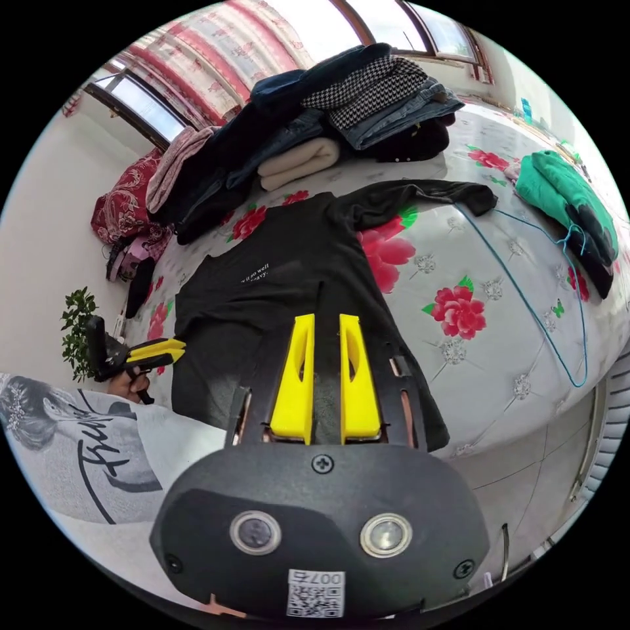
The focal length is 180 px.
| the spot at pixel (422, 326) to the spot at pixel (369, 409) dist (centimetres) | 19.1 |
| the spot at pixel (369, 409) z distance from camera (centimetres) | 6.4 |
| measured depth of the spot at pixel (300, 195) (centimetres) | 41.9 |
| the spot at pixel (342, 231) distance to camera (centimetres) | 28.5 |
| the spot at pixel (480, 292) distance to camera (centimetres) | 19.2 |
| dist the spot at pixel (480, 292) to the spot at pixel (342, 231) (centimetres) | 23.1 |
